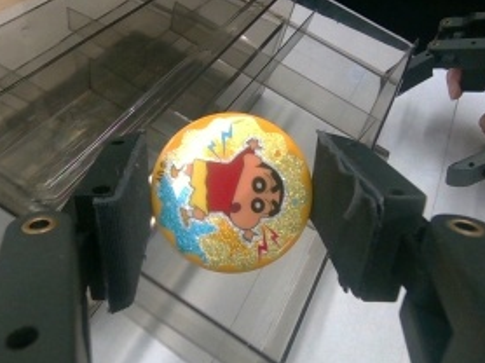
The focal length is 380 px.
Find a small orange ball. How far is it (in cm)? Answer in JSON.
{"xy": [232, 194], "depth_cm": 9.1}
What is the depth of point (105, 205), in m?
0.073
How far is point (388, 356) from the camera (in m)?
0.213
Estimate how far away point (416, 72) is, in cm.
27.7
